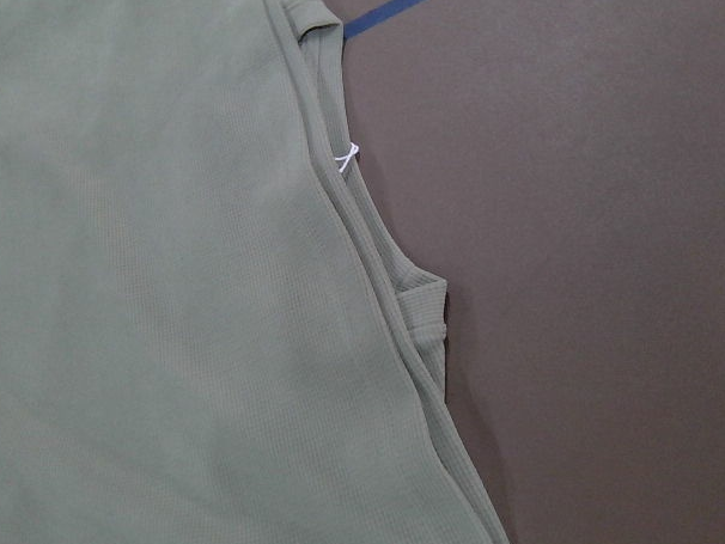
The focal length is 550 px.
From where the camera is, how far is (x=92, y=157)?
0.35m

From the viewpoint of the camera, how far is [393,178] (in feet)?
0.89

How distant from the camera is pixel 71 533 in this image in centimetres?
29.0

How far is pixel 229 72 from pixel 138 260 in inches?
4.82

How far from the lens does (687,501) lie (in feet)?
0.65

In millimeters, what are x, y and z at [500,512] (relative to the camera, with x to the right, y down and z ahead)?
(55, 96, 219)

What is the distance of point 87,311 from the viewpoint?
0.32 meters

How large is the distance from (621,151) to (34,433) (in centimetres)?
34.3

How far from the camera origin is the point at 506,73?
10.48 inches

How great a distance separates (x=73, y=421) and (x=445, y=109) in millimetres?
262

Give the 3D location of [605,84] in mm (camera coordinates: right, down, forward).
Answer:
(109, -84, 248)

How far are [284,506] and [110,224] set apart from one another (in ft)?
0.64

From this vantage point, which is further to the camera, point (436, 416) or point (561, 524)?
point (436, 416)

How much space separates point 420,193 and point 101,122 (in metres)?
0.23

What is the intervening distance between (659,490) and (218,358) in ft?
0.67

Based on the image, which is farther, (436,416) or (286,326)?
(286,326)

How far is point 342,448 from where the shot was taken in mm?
248

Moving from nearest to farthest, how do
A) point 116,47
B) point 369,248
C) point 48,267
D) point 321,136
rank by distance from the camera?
point 369,248 → point 321,136 → point 48,267 → point 116,47

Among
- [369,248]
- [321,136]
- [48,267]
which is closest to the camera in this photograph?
[369,248]

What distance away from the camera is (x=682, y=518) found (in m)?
0.20

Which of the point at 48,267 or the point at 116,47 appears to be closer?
the point at 48,267

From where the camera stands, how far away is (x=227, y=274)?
293mm

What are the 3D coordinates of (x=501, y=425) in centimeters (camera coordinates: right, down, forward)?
(5.7, 6.3, 22.7)
